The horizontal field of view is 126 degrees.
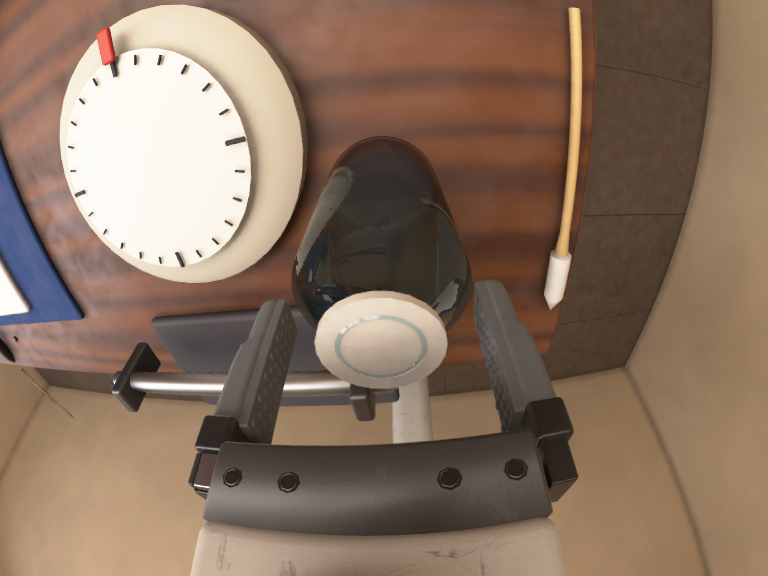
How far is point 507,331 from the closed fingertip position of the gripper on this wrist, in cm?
4.9

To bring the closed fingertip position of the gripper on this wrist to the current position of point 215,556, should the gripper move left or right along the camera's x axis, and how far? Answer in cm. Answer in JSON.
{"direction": "left", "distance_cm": 3.0}

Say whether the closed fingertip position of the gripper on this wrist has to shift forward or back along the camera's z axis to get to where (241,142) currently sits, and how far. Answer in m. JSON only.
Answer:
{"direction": "forward", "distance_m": 0.031}

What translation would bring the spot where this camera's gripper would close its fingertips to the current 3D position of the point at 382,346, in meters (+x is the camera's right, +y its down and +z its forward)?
(0.001, 0.010, -0.027)

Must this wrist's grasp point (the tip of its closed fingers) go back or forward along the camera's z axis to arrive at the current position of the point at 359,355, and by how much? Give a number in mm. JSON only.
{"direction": "back", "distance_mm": 25}

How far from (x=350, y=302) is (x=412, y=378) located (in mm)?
37

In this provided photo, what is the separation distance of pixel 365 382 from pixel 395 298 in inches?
1.46

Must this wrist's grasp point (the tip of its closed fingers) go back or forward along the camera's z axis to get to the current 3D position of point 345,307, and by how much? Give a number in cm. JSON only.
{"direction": "back", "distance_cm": 3.6}

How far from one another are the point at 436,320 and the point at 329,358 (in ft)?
0.12

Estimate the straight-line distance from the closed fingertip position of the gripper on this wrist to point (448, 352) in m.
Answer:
0.19

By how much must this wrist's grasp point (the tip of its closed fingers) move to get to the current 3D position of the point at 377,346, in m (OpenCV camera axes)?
(-0.001, 0.010, -0.027)

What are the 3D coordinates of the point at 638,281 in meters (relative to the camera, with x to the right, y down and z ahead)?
(1.062, -0.027, 1.195)

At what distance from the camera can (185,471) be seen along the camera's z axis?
4.432ft

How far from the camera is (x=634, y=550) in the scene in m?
0.83

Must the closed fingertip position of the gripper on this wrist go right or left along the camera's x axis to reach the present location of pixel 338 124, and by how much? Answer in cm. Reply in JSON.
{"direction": "left", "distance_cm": 2.5}

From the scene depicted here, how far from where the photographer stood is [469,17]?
0.483 feet

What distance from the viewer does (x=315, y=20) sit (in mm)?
149

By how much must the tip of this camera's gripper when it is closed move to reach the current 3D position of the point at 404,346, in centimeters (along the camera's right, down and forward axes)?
(0.7, 1.0, -2.7)

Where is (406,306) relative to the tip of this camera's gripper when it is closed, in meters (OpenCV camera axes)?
(0.007, -0.002, -0.037)

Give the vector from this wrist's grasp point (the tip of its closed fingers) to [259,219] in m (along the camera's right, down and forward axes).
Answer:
(-0.074, -0.048, 0.069)
